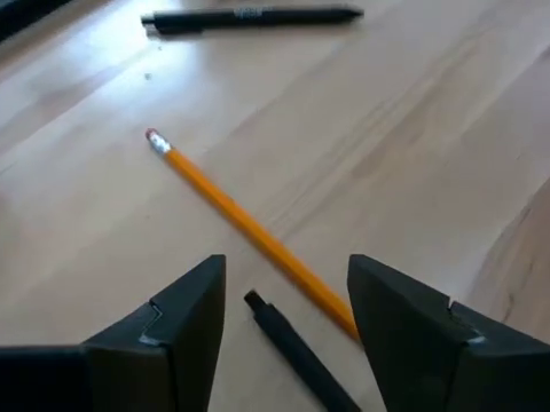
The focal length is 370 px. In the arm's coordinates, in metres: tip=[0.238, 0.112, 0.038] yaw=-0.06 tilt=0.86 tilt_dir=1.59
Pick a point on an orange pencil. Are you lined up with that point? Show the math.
Orange pencil: pixel (309, 284)
Going straight down, the gripper lands at: (296, 314)
Offset right in the picture ≈ 0.006 m
Offset up in the picture ≈ 0.012 m
Picture right, in the arm's axes = (cos(yaw), sin(yaw)) = (cos(-0.06), sin(-0.06)) = (0.998, -0.060)
Picture up, in the arm's axes = (-sin(yaw), cos(yaw)) = (0.060, 0.998)
Move = offset right × picture right + offset up × picture up = 0.006 × (0.998, -0.060) + 0.012 × (0.060, 0.998) = (0.007, 0.012) m
Target = tip + move = (0.238, 0.112) + (0.007, 0.012) = (0.245, 0.124) m
Distance to move = √(0.007² + 0.012²) = 0.014 m
Lined up (within 0.02 m)? 0.014 < 0.02, so yes
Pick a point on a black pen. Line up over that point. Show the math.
Black pen: pixel (170, 22)
Going straight down, the gripper lands at: (296, 314)
Offset right in the picture ≈ -0.074 m
Offset up in the picture ≈ 0.188 m
Picture right, in the arm's axes = (cos(yaw), sin(yaw)) = (cos(-0.06), sin(-0.06)) = (0.998, -0.060)
Picture up, in the arm's axes = (-sin(yaw), cos(yaw)) = (0.060, 0.998)
Move = offset right × picture right + offset up × picture up = -0.074 × (0.998, -0.060) + 0.188 × (0.060, 0.998) = (-0.063, 0.192) m
Target = tip + move = (0.238, 0.112) + (-0.063, 0.192) = (0.175, 0.304) m
Distance to move = √((-0.063)² + 0.192²) = 0.202 m
Lined up already (within 0.02 m)? 0.202 ≥ 0.02, so no
